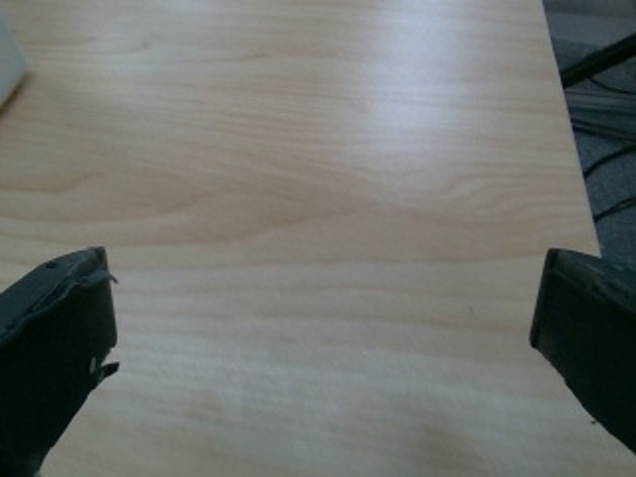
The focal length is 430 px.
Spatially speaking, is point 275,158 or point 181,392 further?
point 275,158

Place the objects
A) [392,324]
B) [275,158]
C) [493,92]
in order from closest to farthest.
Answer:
1. [392,324]
2. [275,158]
3. [493,92]

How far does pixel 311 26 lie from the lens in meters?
0.241

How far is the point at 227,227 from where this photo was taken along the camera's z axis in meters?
0.161

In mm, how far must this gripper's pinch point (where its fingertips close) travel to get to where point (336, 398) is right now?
43

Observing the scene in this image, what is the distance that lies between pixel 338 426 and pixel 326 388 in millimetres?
11

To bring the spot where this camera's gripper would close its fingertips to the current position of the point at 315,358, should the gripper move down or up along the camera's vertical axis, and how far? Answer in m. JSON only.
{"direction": "down", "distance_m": 0.031}

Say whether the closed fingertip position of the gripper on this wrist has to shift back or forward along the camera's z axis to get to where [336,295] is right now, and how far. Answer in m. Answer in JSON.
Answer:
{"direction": "forward", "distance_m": 0.033}

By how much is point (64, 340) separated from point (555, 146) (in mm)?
195

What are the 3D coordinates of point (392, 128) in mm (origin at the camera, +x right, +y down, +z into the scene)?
(33, -49, 194)

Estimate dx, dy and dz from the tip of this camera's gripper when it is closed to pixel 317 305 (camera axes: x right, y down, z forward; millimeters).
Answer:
(-1, 16, 31)

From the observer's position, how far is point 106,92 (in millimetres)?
205

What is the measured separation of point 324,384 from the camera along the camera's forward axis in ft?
0.422

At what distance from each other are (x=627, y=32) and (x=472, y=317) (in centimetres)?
164.0

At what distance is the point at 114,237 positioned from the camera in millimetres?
157

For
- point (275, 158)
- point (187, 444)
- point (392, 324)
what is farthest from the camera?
point (275, 158)

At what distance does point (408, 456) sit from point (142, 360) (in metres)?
0.083

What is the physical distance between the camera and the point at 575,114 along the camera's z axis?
1141 mm

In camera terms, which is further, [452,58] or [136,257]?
[452,58]

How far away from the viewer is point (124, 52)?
22.5 centimetres

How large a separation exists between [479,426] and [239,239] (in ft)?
0.317

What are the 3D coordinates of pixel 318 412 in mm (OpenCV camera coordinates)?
(0, 50, 124)

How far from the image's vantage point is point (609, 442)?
12.3cm

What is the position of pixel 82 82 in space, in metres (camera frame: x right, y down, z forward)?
(-0.120, -0.079, 0.210)

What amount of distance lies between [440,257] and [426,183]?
3.4cm

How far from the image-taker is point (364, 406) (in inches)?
4.95

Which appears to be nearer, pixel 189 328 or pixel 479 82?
pixel 189 328
